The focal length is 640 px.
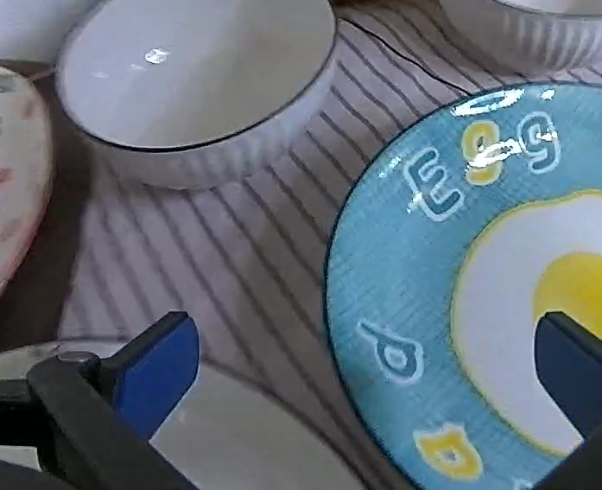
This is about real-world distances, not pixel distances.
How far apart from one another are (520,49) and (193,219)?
0.164 meters

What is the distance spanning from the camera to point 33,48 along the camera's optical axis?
34.5 cm

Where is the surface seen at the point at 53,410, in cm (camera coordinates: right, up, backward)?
(-3.5, -2.4, -8.5)

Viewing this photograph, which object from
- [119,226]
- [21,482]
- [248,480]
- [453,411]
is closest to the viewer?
[21,482]

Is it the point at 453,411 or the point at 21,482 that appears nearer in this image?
the point at 21,482

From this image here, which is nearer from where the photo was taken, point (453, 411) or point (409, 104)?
point (453, 411)

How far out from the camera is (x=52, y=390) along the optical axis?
0.295 feet

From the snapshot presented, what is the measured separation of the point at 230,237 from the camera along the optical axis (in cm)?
26.7

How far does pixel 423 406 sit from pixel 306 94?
0.115 metres

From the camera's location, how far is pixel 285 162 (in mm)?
289

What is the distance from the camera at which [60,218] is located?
0.928ft

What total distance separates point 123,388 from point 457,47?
0.920ft

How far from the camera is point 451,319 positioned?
227 millimetres

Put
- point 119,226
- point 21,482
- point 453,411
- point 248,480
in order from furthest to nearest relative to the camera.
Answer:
point 119,226, point 453,411, point 248,480, point 21,482

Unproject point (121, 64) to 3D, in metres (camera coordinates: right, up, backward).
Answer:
(-0.082, 0.080, -0.276)

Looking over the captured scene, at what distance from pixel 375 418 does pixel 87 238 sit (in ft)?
0.510

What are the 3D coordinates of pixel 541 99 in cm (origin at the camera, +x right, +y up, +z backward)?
(10.2, 6.0, -25.5)

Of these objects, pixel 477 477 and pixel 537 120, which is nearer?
pixel 477 477

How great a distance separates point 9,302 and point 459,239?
189mm

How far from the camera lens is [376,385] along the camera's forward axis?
19.8 centimetres

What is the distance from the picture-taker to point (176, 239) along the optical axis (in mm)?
269

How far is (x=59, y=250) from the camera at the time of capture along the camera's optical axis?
27.2 cm

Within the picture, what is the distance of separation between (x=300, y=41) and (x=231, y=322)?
0.124 metres
